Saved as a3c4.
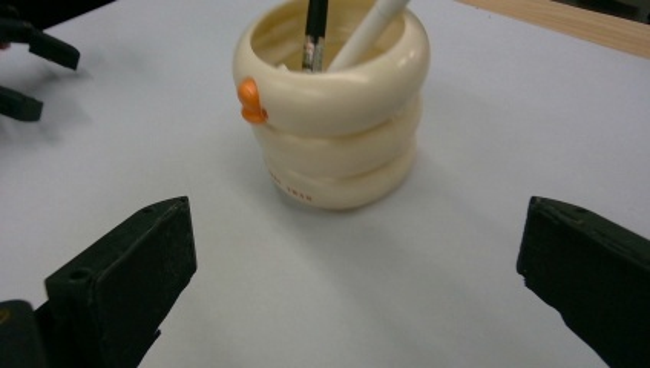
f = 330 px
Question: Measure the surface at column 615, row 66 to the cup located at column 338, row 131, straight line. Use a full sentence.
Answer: The surface at column 615, row 66 and the cup located at column 338, row 131 are 26.7 cm apart.

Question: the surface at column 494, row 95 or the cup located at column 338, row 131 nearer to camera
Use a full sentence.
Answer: Between the cup located at column 338, row 131 and the surface at column 494, row 95, the nearer to the camera turns out to be the cup located at column 338, row 131.

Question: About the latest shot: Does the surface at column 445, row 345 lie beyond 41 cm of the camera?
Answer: no

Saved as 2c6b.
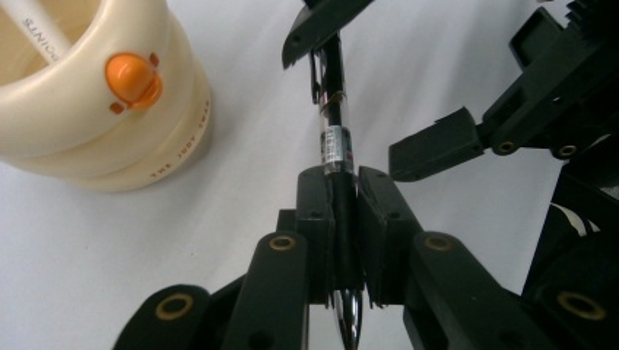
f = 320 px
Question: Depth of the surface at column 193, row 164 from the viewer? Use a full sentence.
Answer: The surface at column 193, row 164 sits 19.4 cm from the camera.

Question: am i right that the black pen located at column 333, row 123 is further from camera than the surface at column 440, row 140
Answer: no

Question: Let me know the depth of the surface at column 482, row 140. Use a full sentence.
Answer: Looking through the camera, the surface at column 482, row 140 is about 12.8 cm away.

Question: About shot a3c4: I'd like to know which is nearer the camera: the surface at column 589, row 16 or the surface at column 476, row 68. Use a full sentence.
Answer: Weighing the surface at column 589, row 16 against the surface at column 476, row 68 for camera distance, the nearer is the surface at column 476, row 68.

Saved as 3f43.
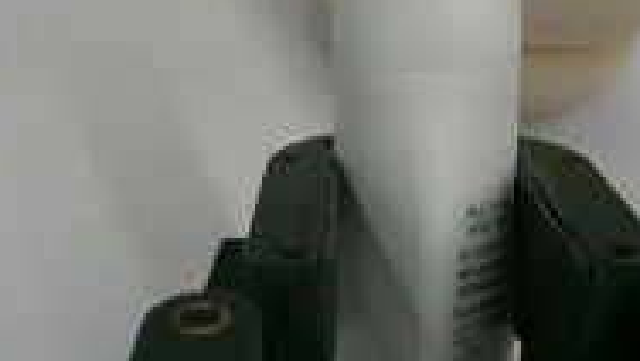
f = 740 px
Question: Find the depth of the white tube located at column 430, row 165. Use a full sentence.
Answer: Looking through the camera, the white tube located at column 430, row 165 is about 8.6 cm away.

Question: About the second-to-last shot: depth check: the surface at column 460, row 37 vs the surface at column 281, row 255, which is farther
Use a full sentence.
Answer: Ranking the surface at column 460, row 37 and the surface at column 281, row 255 by depth, the farther comes out as the surface at column 460, row 37.

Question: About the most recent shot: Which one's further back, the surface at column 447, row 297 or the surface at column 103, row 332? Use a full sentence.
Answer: Given the surface at column 447, row 297 and the surface at column 103, row 332, the farther one from the lens is the surface at column 103, row 332.

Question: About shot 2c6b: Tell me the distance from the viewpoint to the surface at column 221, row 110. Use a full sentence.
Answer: The surface at column 221, row 110 has a depth from the camera of 20.3 cm.

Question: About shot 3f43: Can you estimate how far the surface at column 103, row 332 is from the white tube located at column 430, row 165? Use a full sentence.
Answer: The distance separating the white tube located at column 430, row 165 and the surface at column 103, row 332 is roughly 10.6 cm.

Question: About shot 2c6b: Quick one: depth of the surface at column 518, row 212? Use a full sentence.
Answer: The image puts the surface at column 518, row 212 at a depth of 19.5 cm.

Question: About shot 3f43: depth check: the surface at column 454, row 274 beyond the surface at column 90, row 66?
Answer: no

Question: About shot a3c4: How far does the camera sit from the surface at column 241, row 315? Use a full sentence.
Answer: The camera sees the surface at column 241, row 315 at a depth of 18.3 cm.

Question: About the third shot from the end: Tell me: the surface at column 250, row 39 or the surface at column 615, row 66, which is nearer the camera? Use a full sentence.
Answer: Of the surface at column 615, row 66 and the surface at column 250, row 39, the one nearer the lens is the surface at column 250, row 39.

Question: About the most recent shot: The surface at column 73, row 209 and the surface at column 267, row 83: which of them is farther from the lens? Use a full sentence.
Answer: Of the surface at column 73, row 209 and the surface at column 267, row 83, the more remote from the camera is the surface at column 267, row 83.

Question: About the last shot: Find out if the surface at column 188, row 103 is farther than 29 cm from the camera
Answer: no

